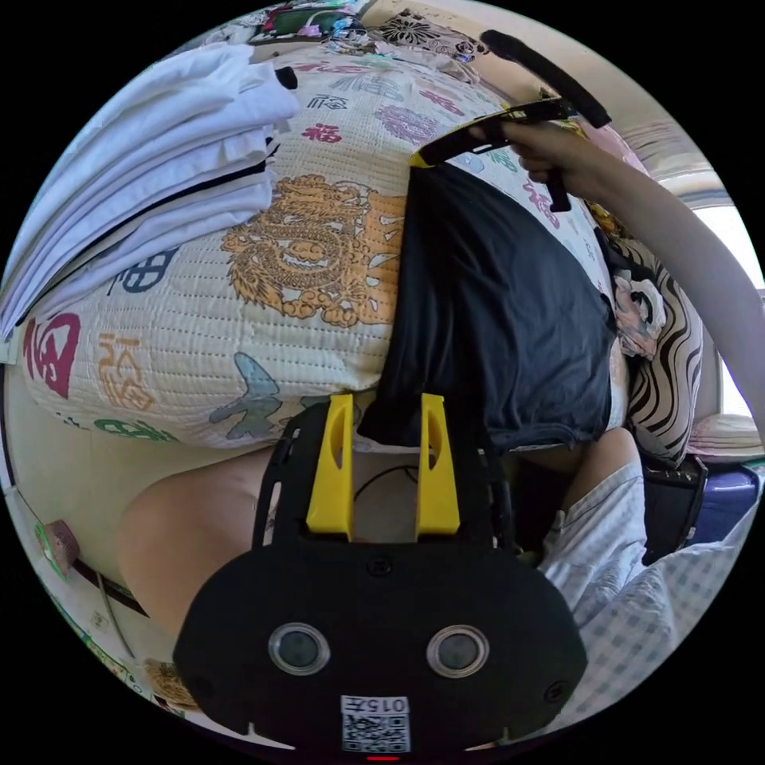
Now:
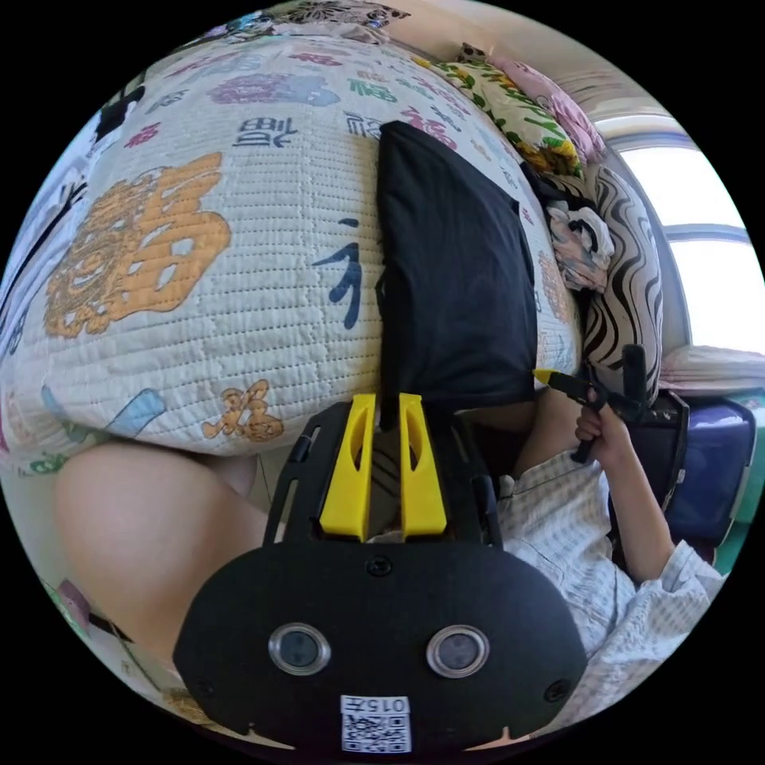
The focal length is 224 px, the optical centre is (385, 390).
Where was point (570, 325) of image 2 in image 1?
[622, 388]
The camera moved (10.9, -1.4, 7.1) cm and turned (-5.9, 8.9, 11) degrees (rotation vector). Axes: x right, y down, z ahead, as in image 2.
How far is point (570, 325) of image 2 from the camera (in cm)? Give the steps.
Same point in image 1: (622, 388)
Lens distortion: too large to triangulate
Depth ≈ 41.0 cm
